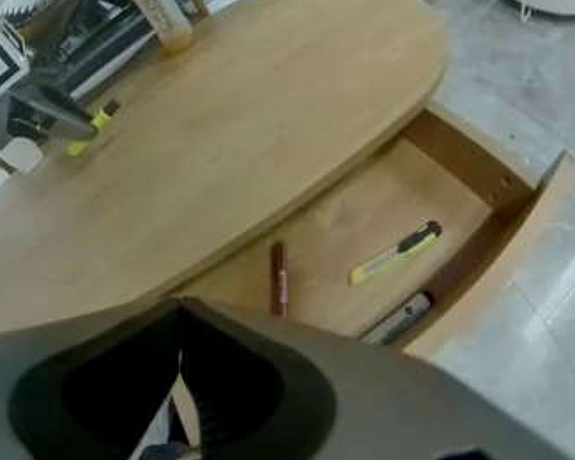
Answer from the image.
- Quick one: depth of pixel <29, 38>? Report lengths in metres. Round it.
- Pixel <29, 38> lies at roughly 0.27 meters from the camera.
- how far away is pixel <268, 57> from the open drawer at <421, 191>
Report lengths in metres. Round it.
- The distance from the open drawer at <421, 191> to pixel <268, 57> is 0.24 meters.
- Range to the open drawer at <421, 191>? Report lengths in metres. Round it.
- The camera sees the open drawer at <421, 191> at a depth of 0.30 meters.
- In terms of distance to the camera, which is greater: pixel <400, 142> or pixel <46, 269>?
- Between pixel <46, 269> and pixel <400, 142>, the one that lies farther from the camera is pixel <400, 142>.
- i need the depth for pixel <268, 57>
Report lengths in metres. Round it.
- The distance between the camera and pixel <268, 57> comes out to 0.30 meters.
- Let me know the depth of pixel <381, 291>. Report lengths in metres. Round it.
- The distance between the lens and pixel <381, 291> is 0.27 meters.
- Depth-wise, pixel <345, 151> or pixel <133, 96>: which comes first?
- Pixel <345, 151> and pixel <133, 96> differ in depth, and the closer of them is pixel <345, 151>.
